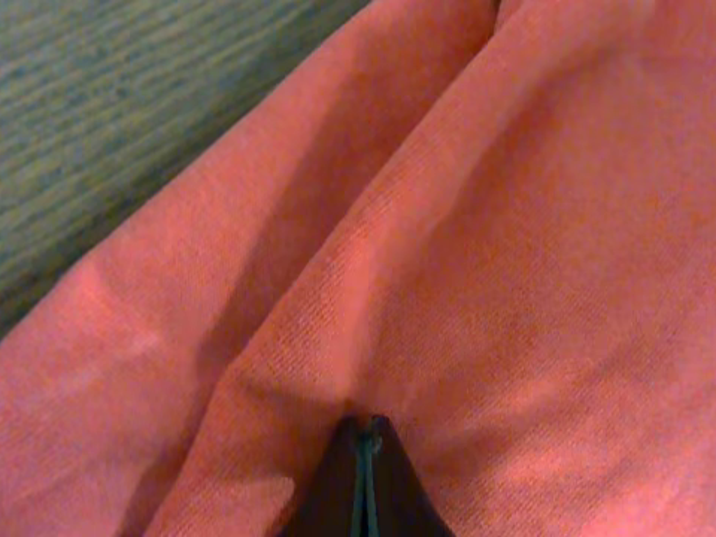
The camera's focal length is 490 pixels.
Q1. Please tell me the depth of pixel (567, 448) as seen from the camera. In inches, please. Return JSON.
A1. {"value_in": 4.4}

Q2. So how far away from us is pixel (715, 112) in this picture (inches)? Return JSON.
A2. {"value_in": 5.0}

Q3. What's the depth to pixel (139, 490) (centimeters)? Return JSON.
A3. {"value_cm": 8.9}

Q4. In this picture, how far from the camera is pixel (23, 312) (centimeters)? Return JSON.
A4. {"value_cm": 8.6}

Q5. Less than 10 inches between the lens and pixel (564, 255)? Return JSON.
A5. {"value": true}

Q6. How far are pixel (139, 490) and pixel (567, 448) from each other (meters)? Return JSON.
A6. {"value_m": 0.092}

